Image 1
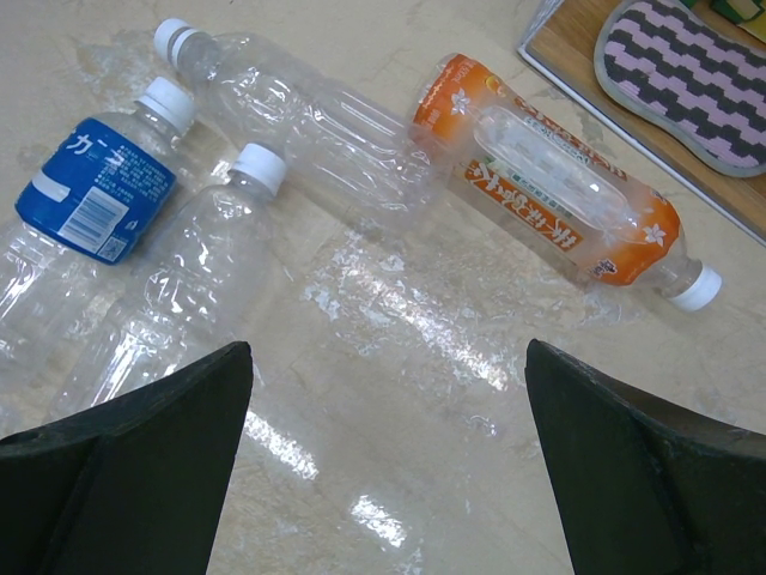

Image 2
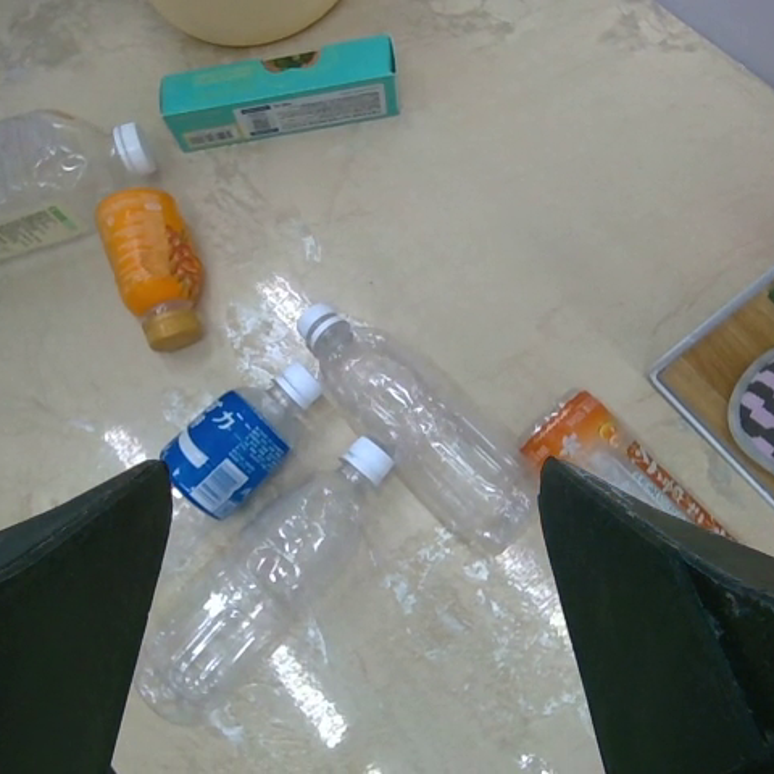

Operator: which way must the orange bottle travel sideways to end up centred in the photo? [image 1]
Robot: Left
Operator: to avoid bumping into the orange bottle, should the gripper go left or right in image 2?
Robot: Right
